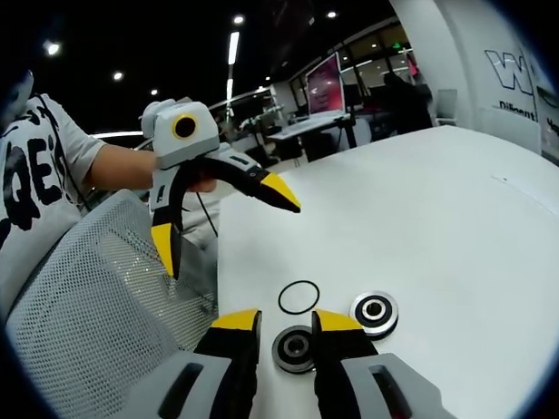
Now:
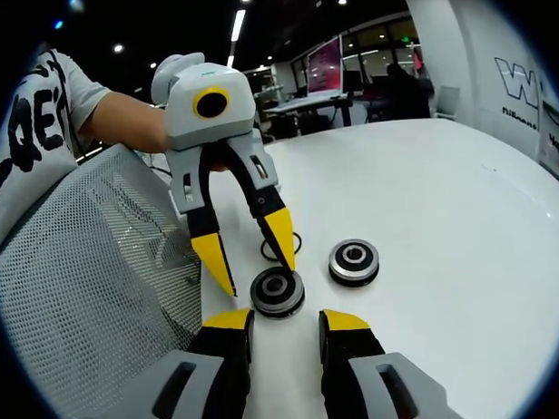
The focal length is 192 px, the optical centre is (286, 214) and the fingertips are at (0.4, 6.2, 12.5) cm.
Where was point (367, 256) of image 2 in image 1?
[386, 309]
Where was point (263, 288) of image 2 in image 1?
[285, 349]
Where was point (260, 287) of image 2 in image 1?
[282, 348]
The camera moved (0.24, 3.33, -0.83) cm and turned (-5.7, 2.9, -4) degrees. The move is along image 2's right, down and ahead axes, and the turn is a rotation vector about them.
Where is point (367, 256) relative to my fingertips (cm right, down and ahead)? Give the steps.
Same point in image 1: (386, 309)
Lens distortion: too large to triangulate
Estimated depth ≈ 14.4 cm
Right of the camera ≈ 6.5 cm
Down from the camera ≈ 3.4 cm
From the fingertips = (right, down, depth) - fingertips = (6.5, 3.4, 14.4) - (0.4, 6.2, 12.5) = (6.1, -2.8, 1.9) cm
Would closing now pinch that exact spot? no
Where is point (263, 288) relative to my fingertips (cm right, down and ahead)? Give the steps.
Same point in image 1: (285, 349)
Lens distortion: too large to triangulate
Estimated depth ≈ 13.9 cm
Right of the camera ≈ -1.8 cm
Down from the camera ≈ 5.7 cm
From the fingertips = (right, down, depth) - fingertips = (-1.8, 5.7, 13.9) - (0.4, 6.2, 12.5) = (-2.2, -0.5, 1.4) cm
Would closing now pinch that exact spot? maybe
